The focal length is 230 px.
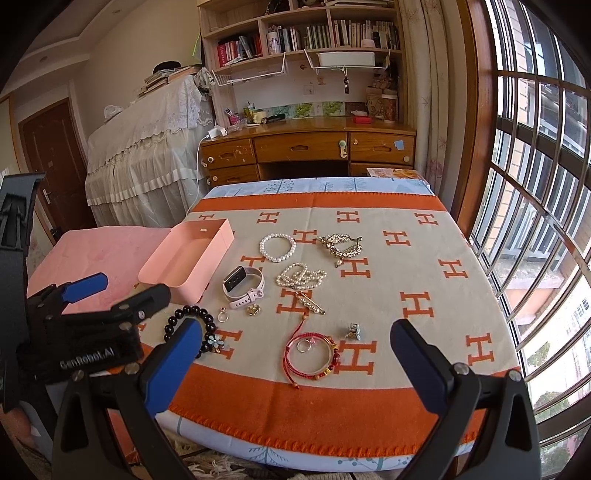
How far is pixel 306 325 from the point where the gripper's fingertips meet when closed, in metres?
0.163

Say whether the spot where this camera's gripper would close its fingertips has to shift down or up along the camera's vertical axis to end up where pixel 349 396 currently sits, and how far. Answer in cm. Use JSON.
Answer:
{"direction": "down", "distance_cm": 11.6}

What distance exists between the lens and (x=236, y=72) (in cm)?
117.7

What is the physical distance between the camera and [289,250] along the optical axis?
402mm

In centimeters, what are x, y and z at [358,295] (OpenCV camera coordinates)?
(8.8, 5.9, 30.7)

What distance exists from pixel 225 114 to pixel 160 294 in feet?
5.132

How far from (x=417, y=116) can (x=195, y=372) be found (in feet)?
3.945

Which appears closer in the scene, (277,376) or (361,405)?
(361,405)

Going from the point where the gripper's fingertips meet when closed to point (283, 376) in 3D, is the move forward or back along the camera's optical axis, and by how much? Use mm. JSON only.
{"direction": "forward", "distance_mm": 103}

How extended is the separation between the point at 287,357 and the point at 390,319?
0.140 metres

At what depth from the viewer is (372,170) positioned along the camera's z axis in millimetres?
903

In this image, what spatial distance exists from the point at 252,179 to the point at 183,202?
1.593ft

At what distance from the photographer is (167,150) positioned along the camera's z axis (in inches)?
43.34

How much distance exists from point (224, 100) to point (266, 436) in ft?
5.593

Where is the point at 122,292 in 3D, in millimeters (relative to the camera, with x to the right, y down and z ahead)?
(-552, 120, 556)

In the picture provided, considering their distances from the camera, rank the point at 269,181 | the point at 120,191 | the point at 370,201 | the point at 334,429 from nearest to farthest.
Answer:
1. the point at 334,429
2. the point at 370,201
3. the point at 269,181
4. the point at 120,191

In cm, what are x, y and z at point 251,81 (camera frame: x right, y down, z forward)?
(-30.5, -116.7, 117.3)

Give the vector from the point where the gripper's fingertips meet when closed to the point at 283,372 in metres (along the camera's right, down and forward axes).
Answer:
(-0.016, 0.100, 0.107)

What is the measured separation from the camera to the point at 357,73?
1.096 metres

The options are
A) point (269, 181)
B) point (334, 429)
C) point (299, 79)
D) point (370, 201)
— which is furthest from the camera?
point (299, 79)

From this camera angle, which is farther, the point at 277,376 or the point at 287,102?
the point at 287,102

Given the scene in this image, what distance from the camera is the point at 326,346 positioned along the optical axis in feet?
0.838

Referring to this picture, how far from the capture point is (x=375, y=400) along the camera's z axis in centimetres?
19.5

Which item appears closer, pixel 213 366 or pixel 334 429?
pixel 334 429

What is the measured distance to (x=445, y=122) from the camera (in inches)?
28.57

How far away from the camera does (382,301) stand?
294 millimetres

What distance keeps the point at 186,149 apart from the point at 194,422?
4.611ft
